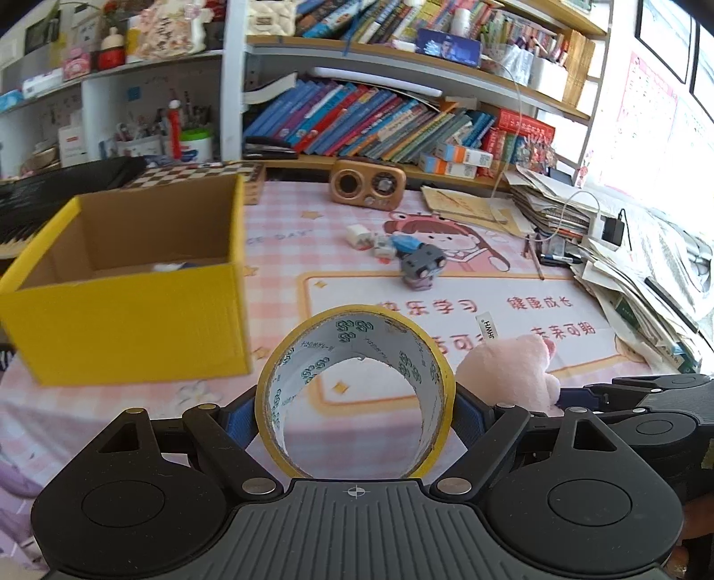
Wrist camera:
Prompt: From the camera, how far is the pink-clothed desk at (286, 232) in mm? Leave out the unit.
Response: 502

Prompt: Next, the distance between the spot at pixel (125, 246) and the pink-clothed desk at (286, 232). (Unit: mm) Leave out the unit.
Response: 247

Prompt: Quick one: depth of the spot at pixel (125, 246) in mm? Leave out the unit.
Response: 363

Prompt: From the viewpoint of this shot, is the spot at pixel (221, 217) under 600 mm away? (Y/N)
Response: Y

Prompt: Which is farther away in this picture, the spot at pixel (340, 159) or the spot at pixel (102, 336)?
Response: spot at pixel (340, 159)

